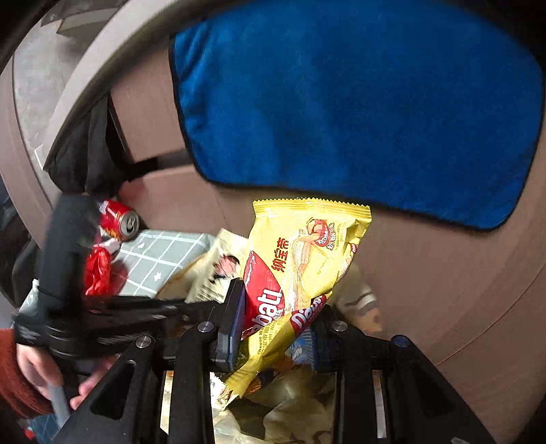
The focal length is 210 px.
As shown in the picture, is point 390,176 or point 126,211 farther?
point 126,211

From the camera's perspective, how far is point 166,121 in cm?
19.5

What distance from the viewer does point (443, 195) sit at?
139mm

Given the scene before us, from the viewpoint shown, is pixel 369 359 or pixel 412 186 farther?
pixel 412 186

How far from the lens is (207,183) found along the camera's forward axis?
0.238m

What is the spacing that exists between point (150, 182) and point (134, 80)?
157 millimetres

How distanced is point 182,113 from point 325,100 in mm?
134

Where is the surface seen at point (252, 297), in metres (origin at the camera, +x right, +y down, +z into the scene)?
(-0.010, 0.034, 0.104)

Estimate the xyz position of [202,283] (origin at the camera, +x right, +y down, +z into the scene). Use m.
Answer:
(-0.065, 0.050, 0.188)

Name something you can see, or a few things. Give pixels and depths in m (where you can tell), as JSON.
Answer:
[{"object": "red wrapper", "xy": [97, 270], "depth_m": 0.223}, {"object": "cream wrapper", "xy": [215, 270]}, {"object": "blue towel", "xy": [358, 112], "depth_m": 0.128}, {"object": "dark garment", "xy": [85, 153]}, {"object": "red can", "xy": [119, 221], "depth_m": 0.315}, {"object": "yellow wafer wrapper", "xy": [300, 273], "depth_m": 0.098}]

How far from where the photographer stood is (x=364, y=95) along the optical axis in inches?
4.62

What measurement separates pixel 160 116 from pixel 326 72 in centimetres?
18.6

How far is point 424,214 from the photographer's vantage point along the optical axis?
164mm

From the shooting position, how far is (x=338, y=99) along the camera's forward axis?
12.7 centimetres

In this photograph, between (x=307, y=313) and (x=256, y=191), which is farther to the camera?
(x=256, y=191)

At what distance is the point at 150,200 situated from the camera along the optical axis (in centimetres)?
30.3

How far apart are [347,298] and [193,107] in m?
0.222

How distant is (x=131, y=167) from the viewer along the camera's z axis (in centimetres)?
26.1
